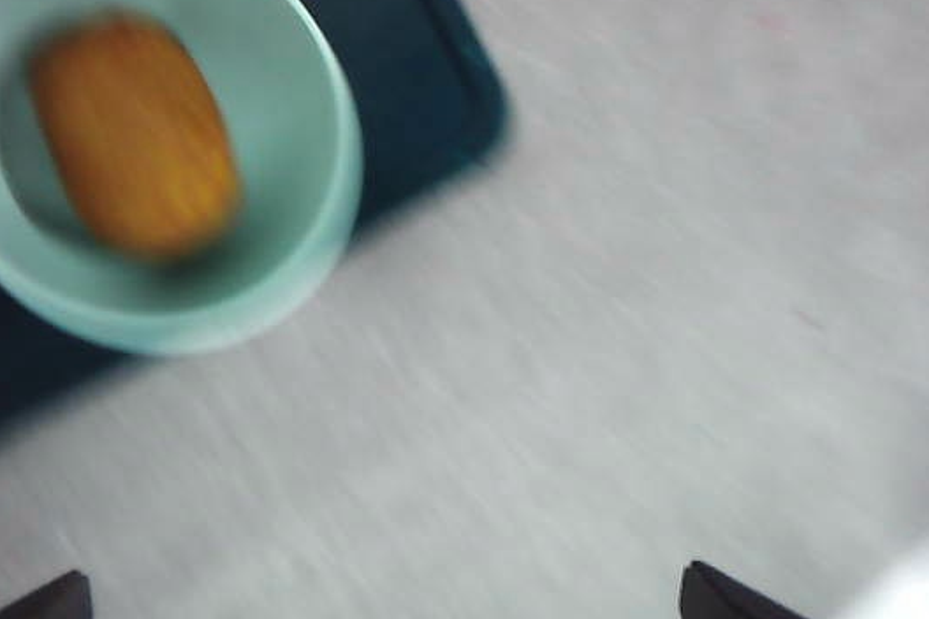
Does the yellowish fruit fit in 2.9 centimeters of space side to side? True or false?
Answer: False.
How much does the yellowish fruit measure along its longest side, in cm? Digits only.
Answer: 7.9
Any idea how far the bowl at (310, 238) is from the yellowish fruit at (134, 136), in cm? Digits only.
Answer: 6.2
